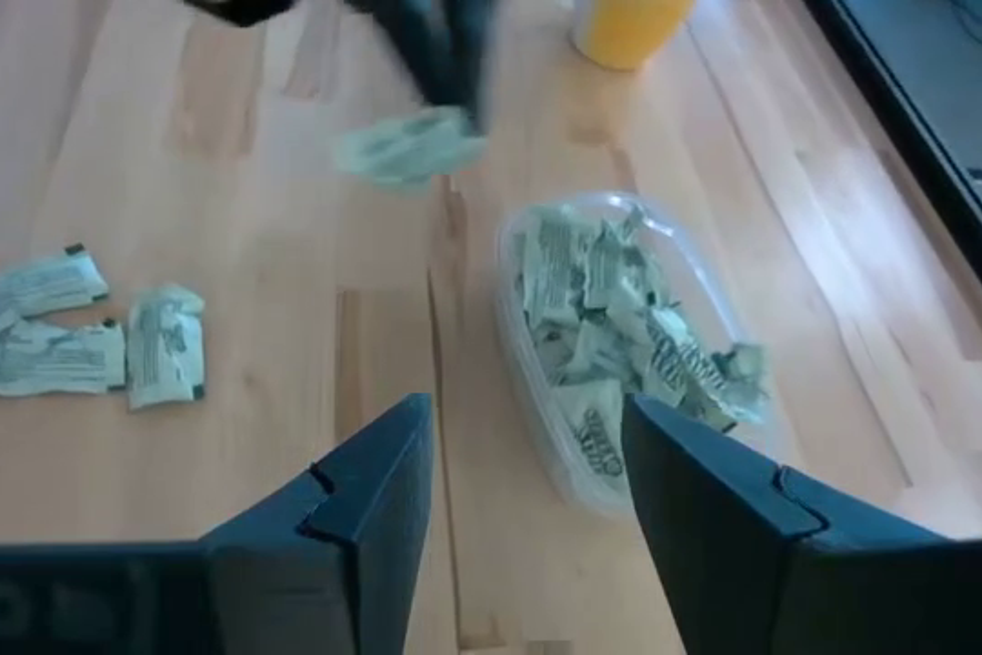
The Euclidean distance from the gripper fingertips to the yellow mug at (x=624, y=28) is 13.6 in.
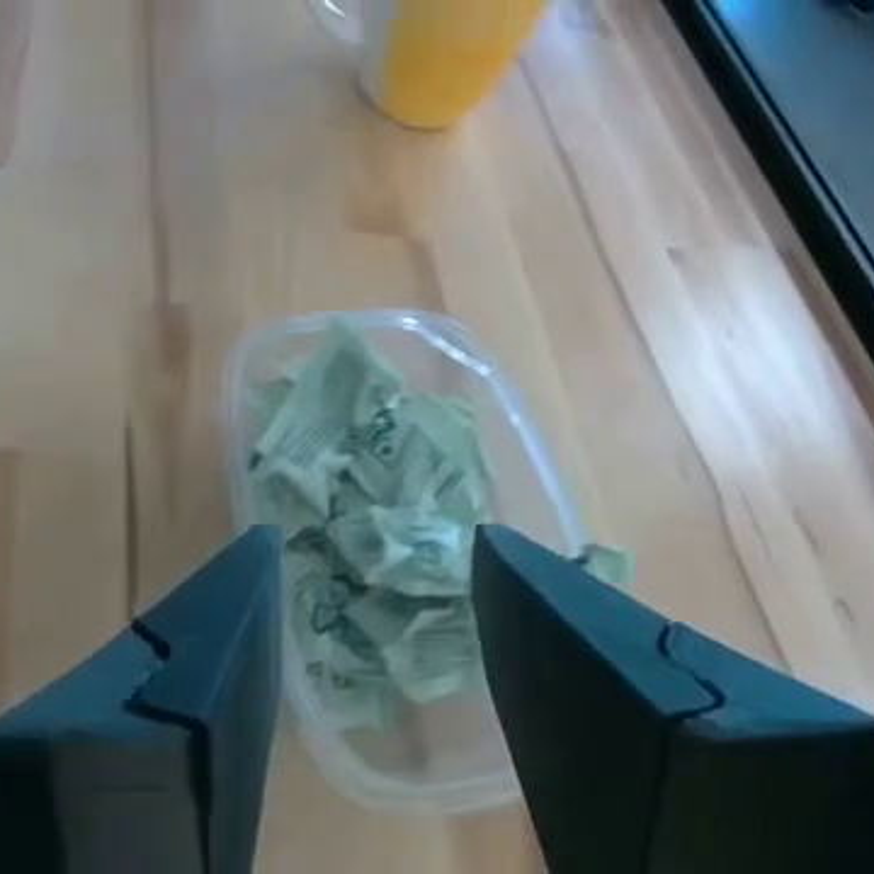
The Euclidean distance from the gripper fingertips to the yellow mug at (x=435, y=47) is 12.0 in.
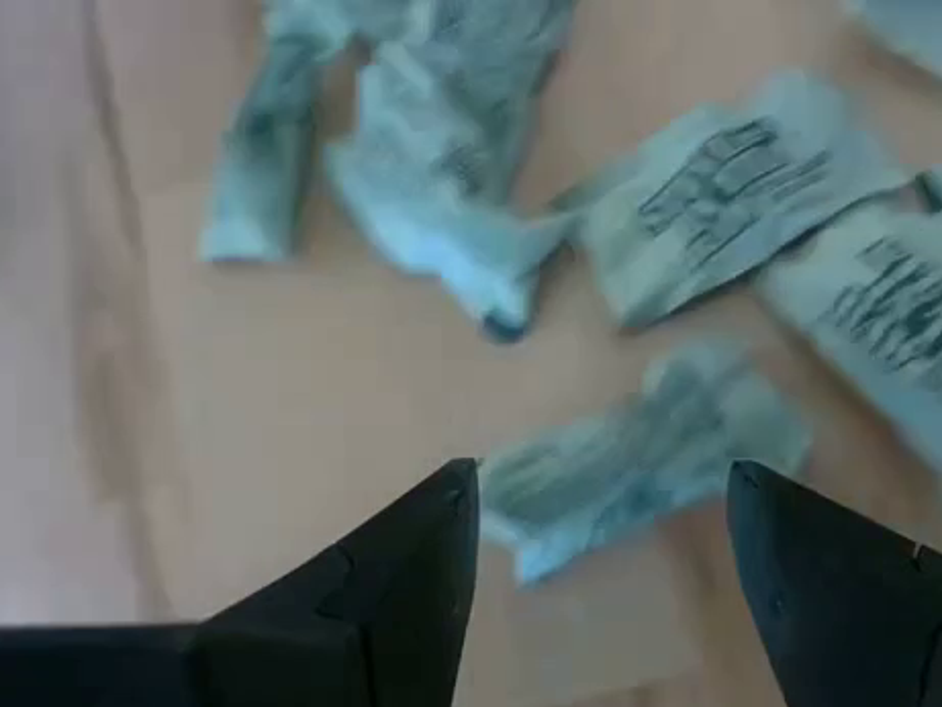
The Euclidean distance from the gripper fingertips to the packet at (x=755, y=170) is 2.6 in.
